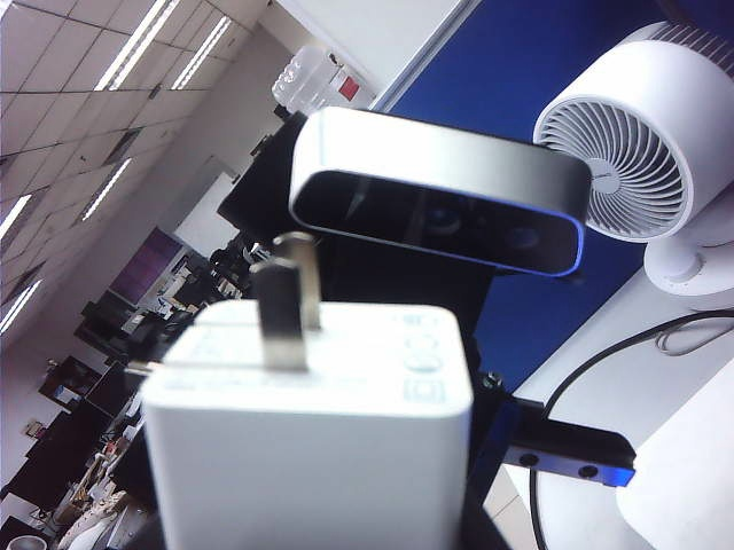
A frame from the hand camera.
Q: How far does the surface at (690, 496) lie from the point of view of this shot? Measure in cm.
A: About 44 cm.
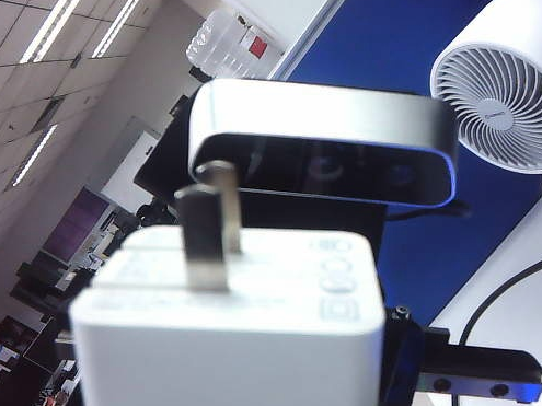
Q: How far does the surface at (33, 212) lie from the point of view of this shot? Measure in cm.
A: About 639 cm.
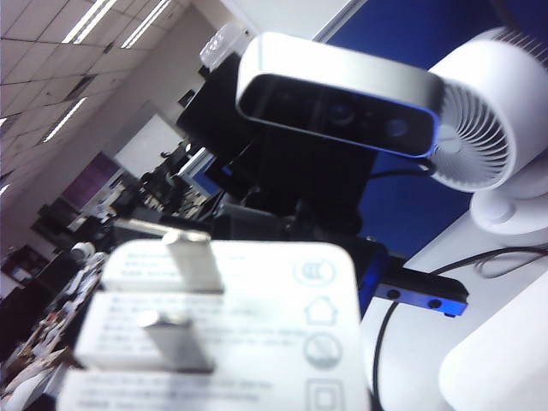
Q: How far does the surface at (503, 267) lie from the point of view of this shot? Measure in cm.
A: About 57 cm.
